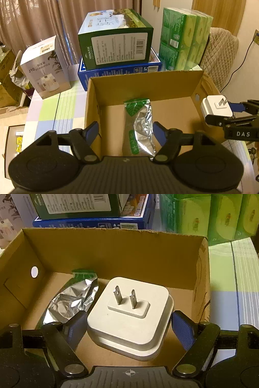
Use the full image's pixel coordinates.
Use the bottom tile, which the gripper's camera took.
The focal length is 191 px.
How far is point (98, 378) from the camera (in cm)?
5.3
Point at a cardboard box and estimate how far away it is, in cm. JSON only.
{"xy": [115, 245], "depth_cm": 30.3}
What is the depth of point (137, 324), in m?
0.12
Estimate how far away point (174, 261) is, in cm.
29.5
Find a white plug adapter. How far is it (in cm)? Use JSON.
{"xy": [130, 319], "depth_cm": 12.4}
